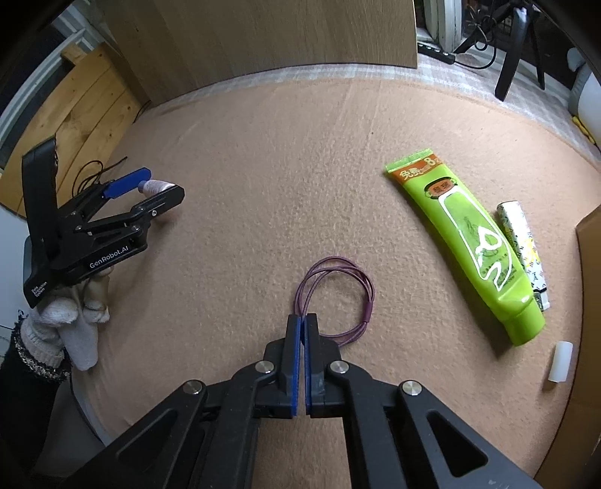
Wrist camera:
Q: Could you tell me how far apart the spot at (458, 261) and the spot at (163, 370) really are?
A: about 24.8 cm
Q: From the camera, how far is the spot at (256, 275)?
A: about 16.5 cm
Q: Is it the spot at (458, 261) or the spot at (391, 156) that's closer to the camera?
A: the spot at (458, 261)
